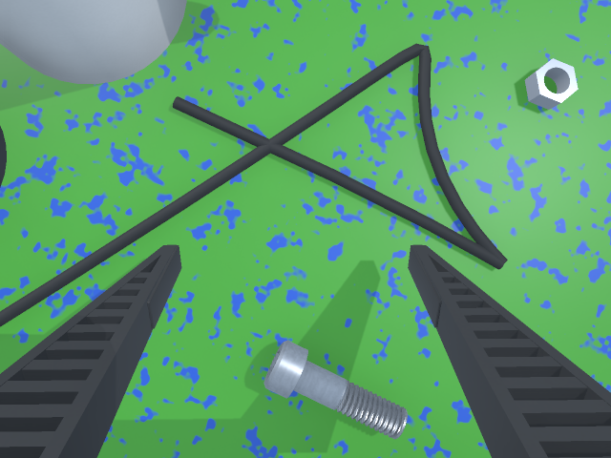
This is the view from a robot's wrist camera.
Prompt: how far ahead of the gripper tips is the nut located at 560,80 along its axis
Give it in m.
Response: 0.054

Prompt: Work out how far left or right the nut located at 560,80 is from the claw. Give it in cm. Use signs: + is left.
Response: -11.0

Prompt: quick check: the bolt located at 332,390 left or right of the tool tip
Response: right

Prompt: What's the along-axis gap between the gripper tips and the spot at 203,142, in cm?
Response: 3.8

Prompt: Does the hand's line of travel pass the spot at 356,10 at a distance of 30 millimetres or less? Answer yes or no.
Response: No

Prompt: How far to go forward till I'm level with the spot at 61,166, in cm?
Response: 3.2

